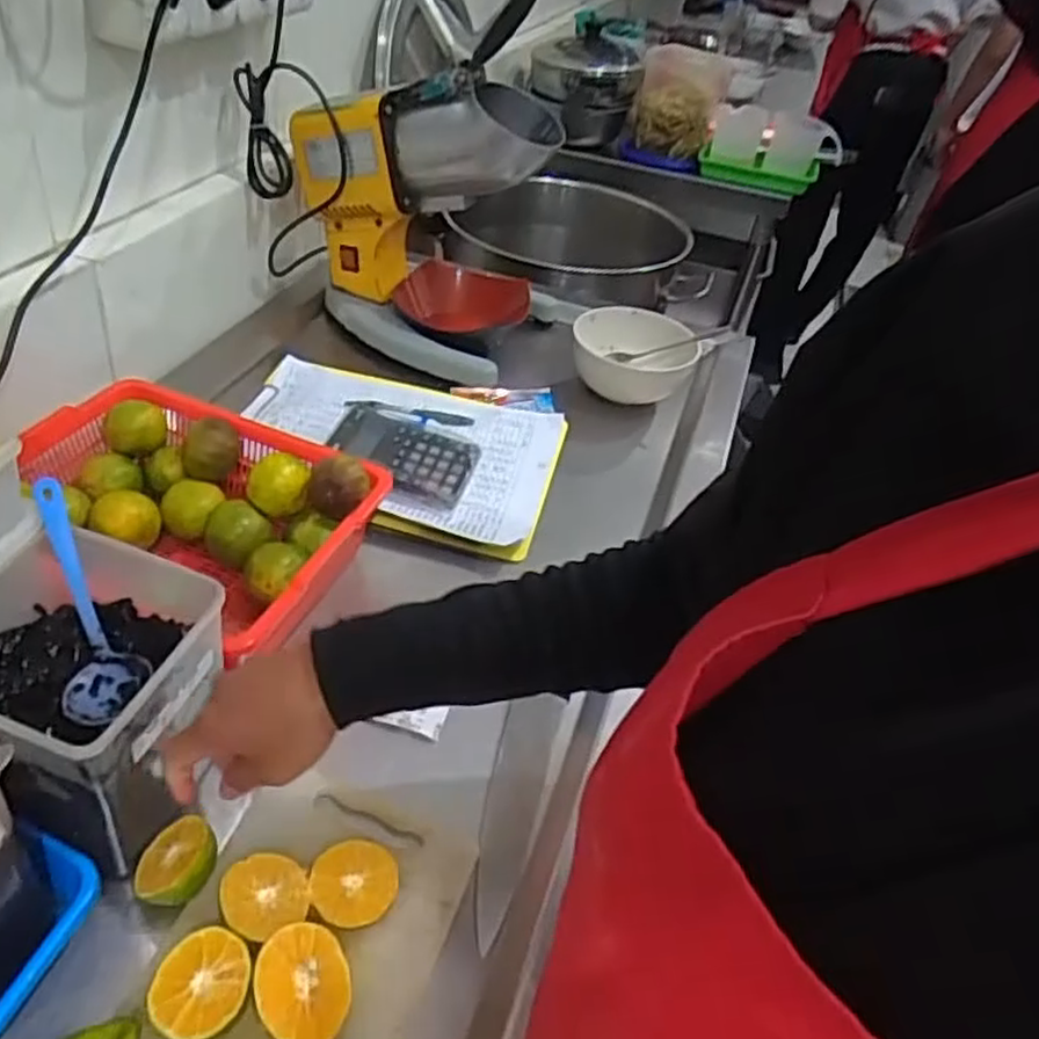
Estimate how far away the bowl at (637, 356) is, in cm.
97.9
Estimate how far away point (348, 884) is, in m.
0.49
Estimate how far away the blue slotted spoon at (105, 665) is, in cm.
52.6
